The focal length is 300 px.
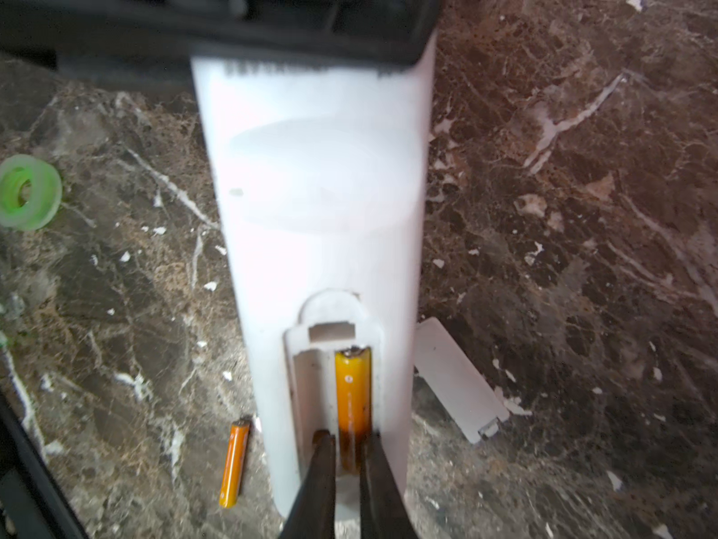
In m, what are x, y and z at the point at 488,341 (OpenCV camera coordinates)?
(0.071, 0.038, 0.170)

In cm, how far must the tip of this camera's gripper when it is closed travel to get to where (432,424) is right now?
9.2

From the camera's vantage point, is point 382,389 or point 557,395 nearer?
point 382,389

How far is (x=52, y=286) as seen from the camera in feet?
0.689

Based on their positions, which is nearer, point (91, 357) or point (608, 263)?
point (608, 263)

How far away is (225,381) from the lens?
18.5cm

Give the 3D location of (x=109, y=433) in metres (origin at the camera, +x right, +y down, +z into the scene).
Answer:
(-0.167, 0.102, 0.191)

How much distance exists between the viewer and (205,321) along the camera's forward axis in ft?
0.629

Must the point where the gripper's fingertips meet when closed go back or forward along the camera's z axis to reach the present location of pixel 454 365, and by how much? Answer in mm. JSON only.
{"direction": "forward", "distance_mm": 72}

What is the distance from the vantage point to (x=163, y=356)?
19.3cm

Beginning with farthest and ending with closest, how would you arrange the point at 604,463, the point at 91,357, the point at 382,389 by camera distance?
the point at 91,357 > the point at 604,463 > the point at 382,389

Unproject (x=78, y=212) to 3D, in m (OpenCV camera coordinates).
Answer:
(-0.207, -0.039, 0.215)

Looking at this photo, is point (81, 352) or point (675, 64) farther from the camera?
point (81, 352)

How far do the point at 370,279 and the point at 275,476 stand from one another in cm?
6.7

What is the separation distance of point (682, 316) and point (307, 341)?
19.6 centimetres

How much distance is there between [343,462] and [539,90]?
8.23 inches

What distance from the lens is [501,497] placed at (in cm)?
15.9

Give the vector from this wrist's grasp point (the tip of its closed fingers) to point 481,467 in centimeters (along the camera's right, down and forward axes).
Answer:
(7.1, 4.6, 6.9)

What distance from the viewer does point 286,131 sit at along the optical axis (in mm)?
60

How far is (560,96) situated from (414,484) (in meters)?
0.221

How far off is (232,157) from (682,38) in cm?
25.1

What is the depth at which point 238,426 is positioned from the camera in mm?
174

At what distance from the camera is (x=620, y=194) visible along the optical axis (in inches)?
6.72

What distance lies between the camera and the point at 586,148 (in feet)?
0.577

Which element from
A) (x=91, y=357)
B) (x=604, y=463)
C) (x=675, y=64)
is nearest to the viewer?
(x=604, y=463)

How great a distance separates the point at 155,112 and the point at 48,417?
21.5 cm

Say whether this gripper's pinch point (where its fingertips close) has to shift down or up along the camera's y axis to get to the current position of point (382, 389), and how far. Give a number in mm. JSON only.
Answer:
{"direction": "up", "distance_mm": 22}
